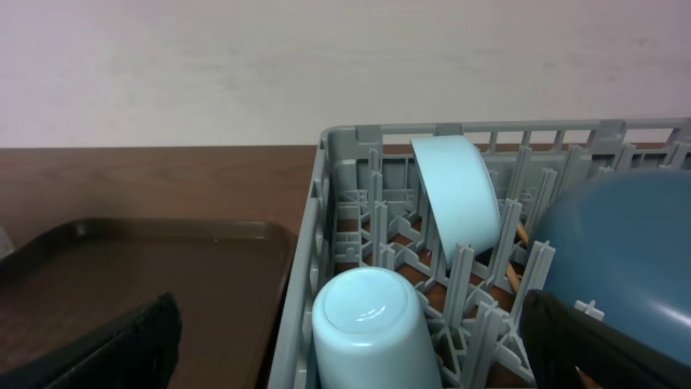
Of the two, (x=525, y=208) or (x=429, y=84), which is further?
(x=429, y=84)

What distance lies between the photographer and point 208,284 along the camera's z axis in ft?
1.099

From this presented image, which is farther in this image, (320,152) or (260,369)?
(320,152)

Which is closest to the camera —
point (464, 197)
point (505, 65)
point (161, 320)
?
point (161, 320)

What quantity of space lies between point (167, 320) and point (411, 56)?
1.741 ft

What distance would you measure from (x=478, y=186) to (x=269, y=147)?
0.439 meters

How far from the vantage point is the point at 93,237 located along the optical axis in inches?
15.99

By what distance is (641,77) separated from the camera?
530 mm

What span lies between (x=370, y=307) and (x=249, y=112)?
0.496m

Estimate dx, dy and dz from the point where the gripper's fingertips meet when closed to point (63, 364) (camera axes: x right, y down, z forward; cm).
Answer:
(-4.7, -0.6, -3.6)

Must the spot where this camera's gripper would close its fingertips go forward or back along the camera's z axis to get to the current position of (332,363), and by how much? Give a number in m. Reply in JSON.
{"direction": "forward", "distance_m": 0.074}

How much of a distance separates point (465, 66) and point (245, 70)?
1.140 ft

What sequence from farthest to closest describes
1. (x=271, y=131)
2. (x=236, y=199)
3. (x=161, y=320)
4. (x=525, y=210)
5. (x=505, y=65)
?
(x=271, y=131) → (x=505, y=65) → (x=236, y=199) → (x=525, y=210) → (x=161, y=320)

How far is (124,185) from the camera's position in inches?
20.54

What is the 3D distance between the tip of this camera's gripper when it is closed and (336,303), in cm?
9.2

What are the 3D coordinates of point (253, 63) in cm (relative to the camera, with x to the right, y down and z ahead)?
(-14.2, -20.6, 55.7)

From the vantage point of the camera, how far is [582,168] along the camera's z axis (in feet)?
1.368

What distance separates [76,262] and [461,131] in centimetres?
44.9

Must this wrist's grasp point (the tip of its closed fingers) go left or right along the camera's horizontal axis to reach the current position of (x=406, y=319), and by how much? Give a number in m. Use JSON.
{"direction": "right", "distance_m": 0.030}

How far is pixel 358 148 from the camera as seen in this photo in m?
0.424

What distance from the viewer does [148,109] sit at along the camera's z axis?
1.996 ft

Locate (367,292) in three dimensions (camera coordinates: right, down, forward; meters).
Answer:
(0.013, 0.052, 0.185)

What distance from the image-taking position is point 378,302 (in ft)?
0.584

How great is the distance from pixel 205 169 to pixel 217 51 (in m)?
0.187

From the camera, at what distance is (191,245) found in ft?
1.269

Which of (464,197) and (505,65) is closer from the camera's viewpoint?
(464,197)

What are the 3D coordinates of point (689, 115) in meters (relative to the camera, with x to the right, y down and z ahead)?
(0.554, -0.124, 0.555)
